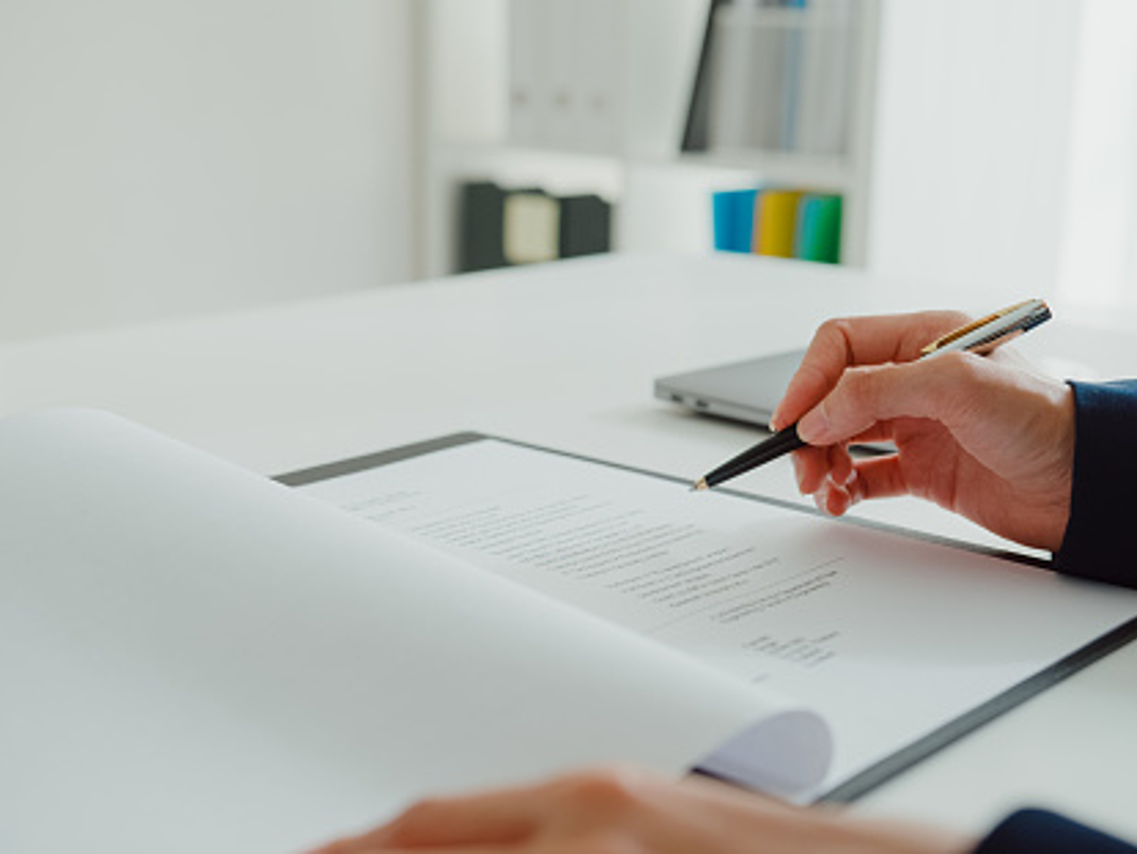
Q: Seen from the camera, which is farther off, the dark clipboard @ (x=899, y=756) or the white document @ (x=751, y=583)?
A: The white document
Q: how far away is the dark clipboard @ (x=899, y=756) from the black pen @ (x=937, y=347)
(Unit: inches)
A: 10 in
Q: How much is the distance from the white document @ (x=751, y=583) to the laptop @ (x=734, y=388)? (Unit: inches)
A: 9 in
